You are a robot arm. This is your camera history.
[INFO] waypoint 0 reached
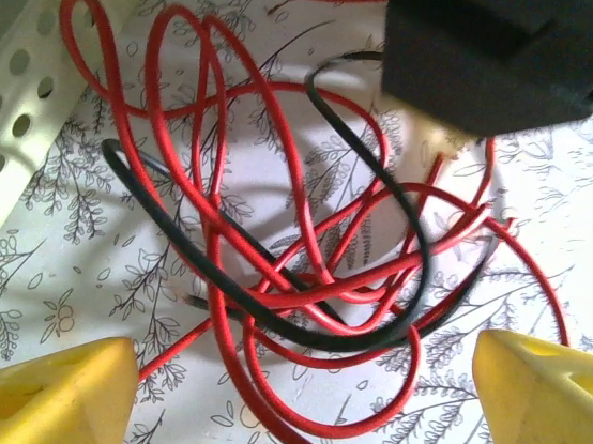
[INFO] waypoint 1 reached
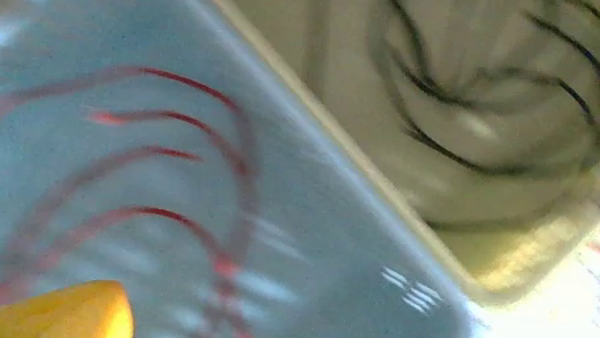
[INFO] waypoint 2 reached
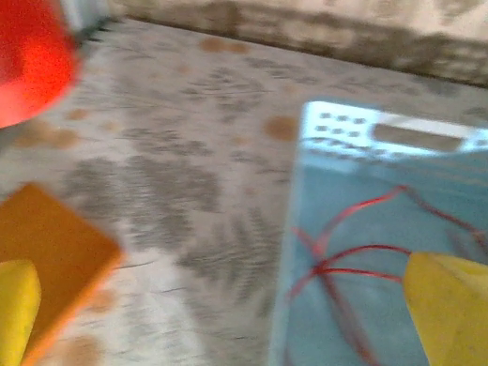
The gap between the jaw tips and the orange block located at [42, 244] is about 25.5 centimetres.
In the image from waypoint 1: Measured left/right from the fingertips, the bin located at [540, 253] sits 6.6 centimetres right.
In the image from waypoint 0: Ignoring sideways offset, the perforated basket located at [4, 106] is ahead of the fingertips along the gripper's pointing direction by 5.1 centimetres.
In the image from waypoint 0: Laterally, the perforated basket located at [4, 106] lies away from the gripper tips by 8.7 centimetres left.
